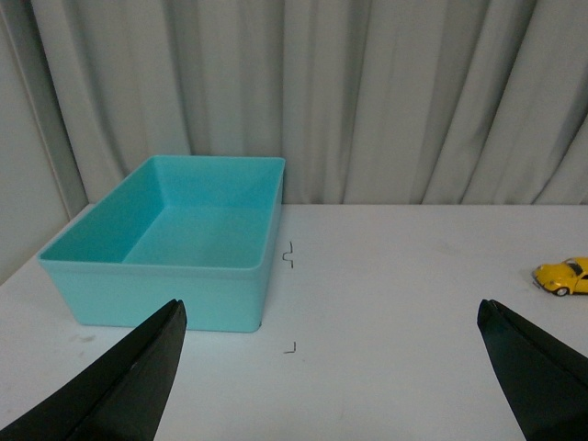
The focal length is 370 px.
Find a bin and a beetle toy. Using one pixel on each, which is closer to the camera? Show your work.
Bin: at (174, 241), depth ≈ 57.6 cm
Beetle toy: at (564, 276), depth ≈ 47.2 cm
Compare the depths: 47.2 < 57.6
Answer: beetle toy
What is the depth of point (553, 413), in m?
0.076
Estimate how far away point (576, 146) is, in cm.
60.4
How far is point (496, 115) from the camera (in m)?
0.577
